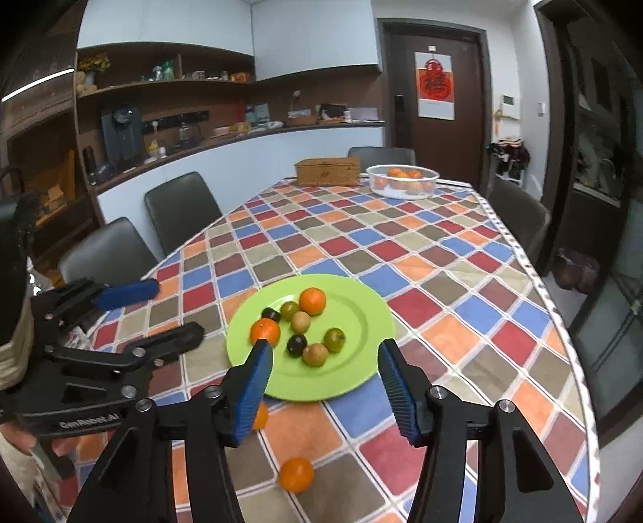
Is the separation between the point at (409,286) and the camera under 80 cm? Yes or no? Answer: yes
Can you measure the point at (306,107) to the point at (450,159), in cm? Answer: My estimate is 141.9 cm.
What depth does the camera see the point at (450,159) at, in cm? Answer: Somewhere near 193.9 cm.
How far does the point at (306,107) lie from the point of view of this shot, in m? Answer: Close to 1.862 m.
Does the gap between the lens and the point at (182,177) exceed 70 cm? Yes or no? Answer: yes
